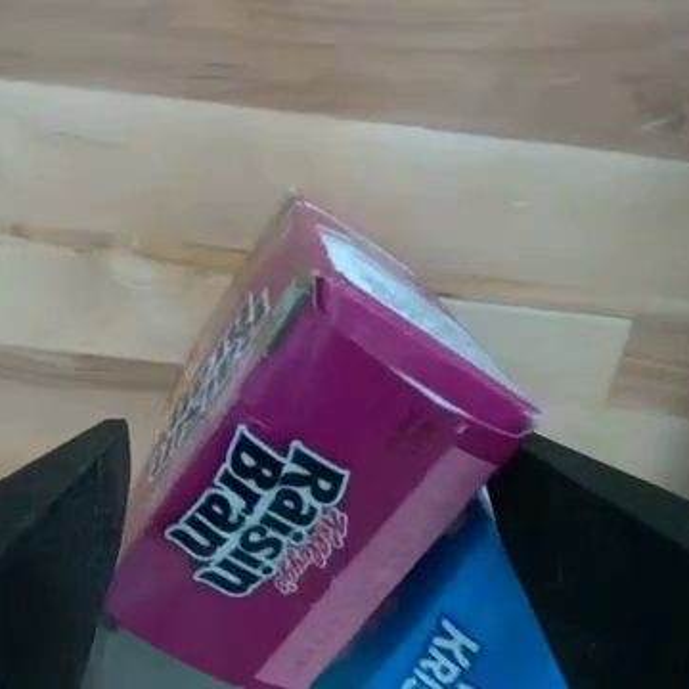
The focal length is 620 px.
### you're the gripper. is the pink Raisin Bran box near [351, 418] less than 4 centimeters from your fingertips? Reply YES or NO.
YES

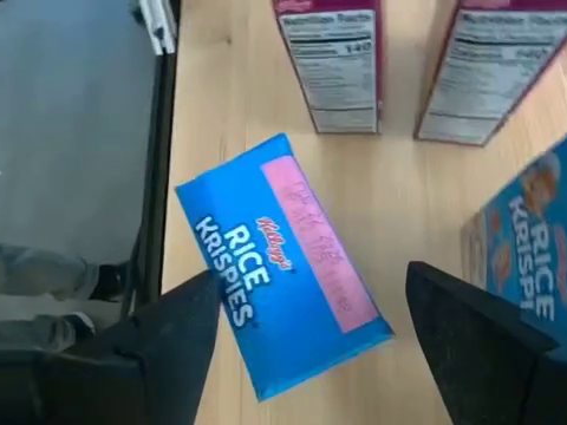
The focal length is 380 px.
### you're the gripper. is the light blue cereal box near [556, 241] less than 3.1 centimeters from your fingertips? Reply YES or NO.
NO

